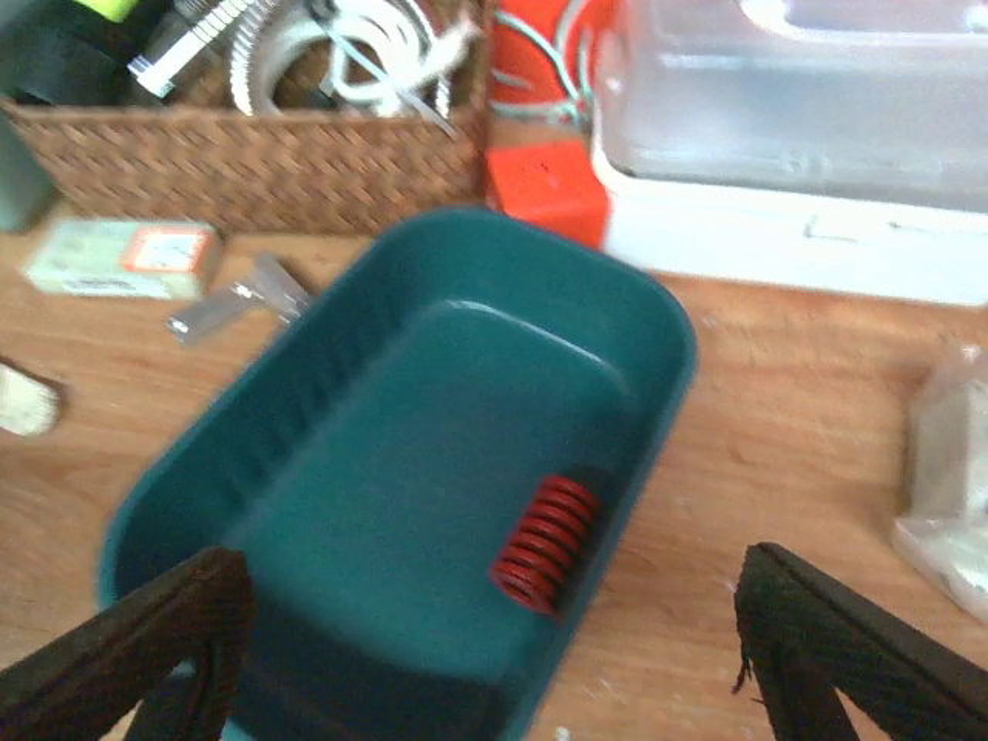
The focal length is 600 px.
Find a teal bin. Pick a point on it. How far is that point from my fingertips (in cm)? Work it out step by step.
Where the fingertips would meet: pixel (494, 574), depth ≈ 9.6 cm
Teal bin: pixel (485, 355), depth ≈ 33.3 cm
Forward = object depth - fingertip depth = 33.3 - 9.6 = 23.7 cm
Right of the fingertips ≈ -0.3 cm
Down from the fingertips ≈ -3.9 cm
Distance = √(forward² + right² + down²) = √(23.7² + (-0.3)² + (-3.9)²) = 24.0 cm
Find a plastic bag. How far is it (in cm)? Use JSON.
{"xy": [942, 536], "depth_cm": 25.9}
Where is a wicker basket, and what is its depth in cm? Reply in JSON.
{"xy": [300, 170], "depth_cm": 33.7}
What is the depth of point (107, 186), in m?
0.35
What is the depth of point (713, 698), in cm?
24.3
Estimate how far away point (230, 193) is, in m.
0.35
